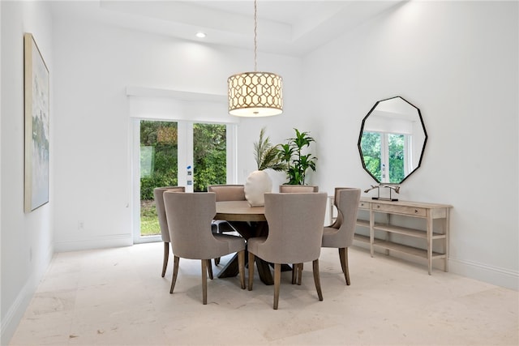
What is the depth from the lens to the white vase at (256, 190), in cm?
325.4
